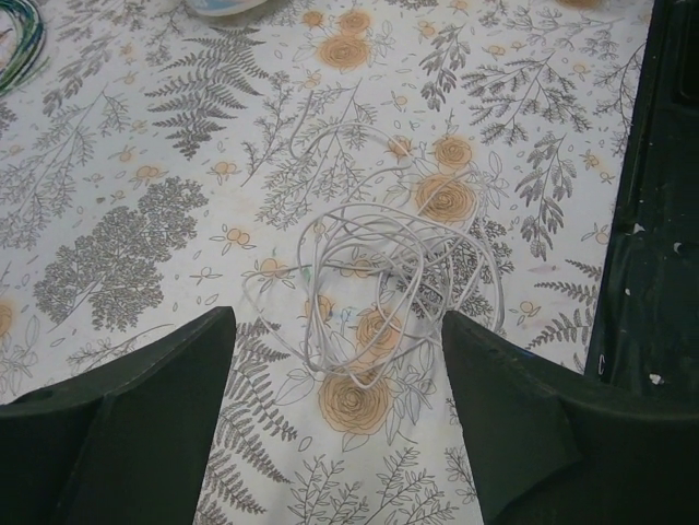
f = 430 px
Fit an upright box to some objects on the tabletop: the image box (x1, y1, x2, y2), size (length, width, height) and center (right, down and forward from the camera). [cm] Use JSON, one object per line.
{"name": "white cable", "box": [242, 122, 505, 388], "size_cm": [15.9, 15.8, 2.9], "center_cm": [2.1, -0.7, 26.4]}

